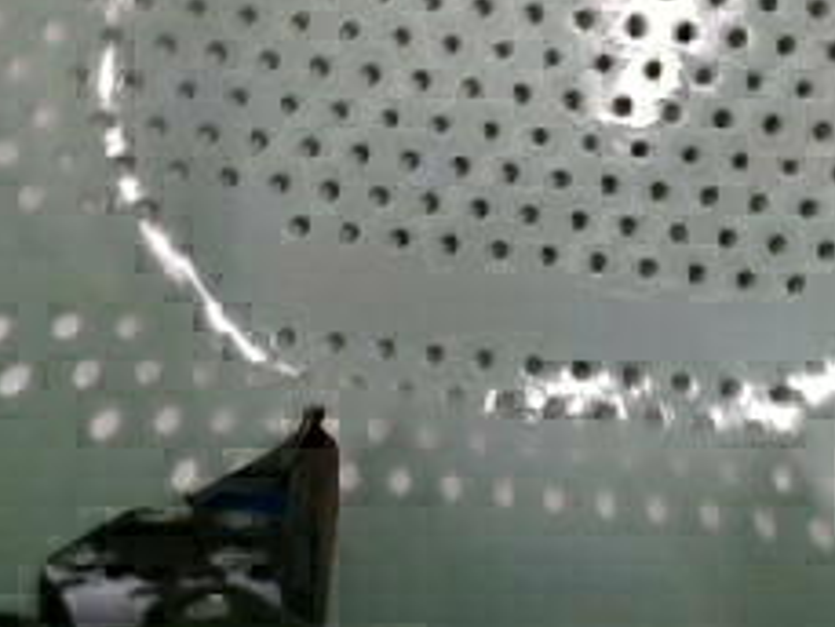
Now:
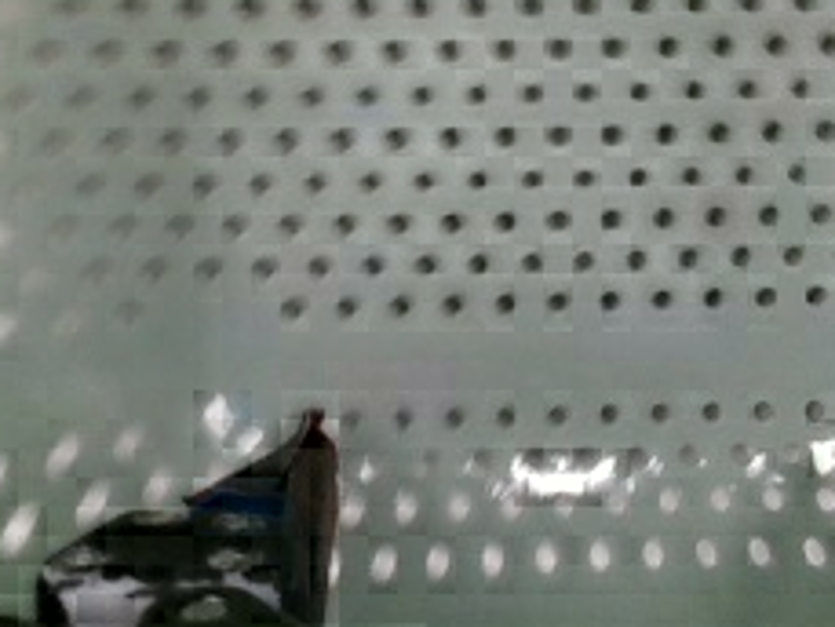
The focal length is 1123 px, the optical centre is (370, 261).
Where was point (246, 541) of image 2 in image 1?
on the gripper
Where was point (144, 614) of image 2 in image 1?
on the gripper
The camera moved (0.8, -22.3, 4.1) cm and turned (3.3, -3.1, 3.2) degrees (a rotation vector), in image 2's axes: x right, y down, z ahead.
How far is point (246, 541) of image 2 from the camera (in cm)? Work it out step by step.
Same point in image 1: it moves with the camera, so can't triangulate
Depth by eye ~ 11.9 cm
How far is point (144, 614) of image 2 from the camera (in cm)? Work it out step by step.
Same point in image 1: it moves with the camera, so can't triangulate
Depth by eye ~ 10.5 cm
